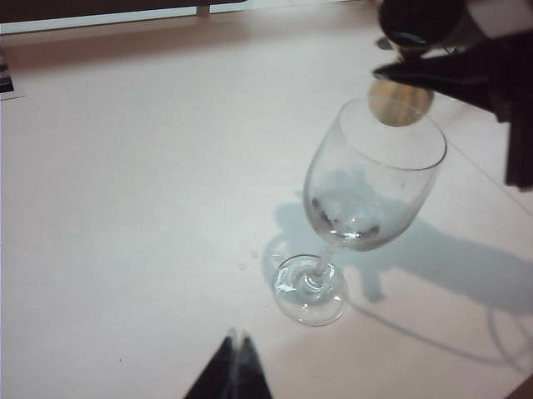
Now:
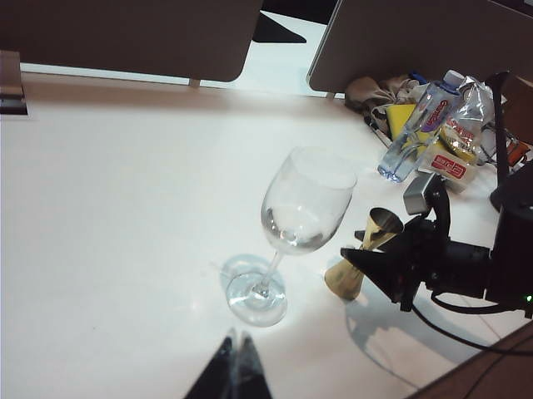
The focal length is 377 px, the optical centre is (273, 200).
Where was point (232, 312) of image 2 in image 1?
[282, 312]
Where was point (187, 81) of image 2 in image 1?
[194, 9]
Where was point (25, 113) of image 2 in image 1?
[12, 89]
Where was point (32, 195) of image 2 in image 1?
[30, 194]
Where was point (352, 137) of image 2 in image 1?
hidden
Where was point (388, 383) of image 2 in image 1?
[484, 378]
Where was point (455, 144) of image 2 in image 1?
out of view
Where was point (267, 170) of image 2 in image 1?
[304, 113]
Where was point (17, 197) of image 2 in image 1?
[14, 199]
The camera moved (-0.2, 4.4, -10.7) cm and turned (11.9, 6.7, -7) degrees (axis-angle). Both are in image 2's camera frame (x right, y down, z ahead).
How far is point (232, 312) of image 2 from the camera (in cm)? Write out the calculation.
Same point in image 1: (282, 312)
Lens distortion: small
With the camera's turn undone = (282, 312) rotated by (-11.9, -6.7, 7) degrees = (216, 403)
Disparity in y = 403 - 312 = 91 px
Pixels from centre = 403 - 200 = 203 px
Depth = (focal length · move down - pixels from centre · move ahead) / disparity = (377 · 4.4 - 203 · (-10.7)) / 91 = (1658.8 - (-2172.1)) / 91 = 3830.9 / 91 = 42.1 cm
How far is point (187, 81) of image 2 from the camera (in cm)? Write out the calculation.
Same point in image 1: (194, 9)
Lens distortion: small
With the camera's turn undone = (194, 9) rotated by (-11.9, -6.7, 7) degrees = (173, 85)
Disparity in x = 173 - 187 = -14 px
Pixels from centre = 173 - 273 = -100 px
Depth = (focal length · move right - pixels from centre · move ahead) / disparity = (377 · (-0.2) - (-100) · (-10.7)) / (-14) = (-75.4 - 1070) / (-14) = -1145.4 / (-14) = 81.8 cm
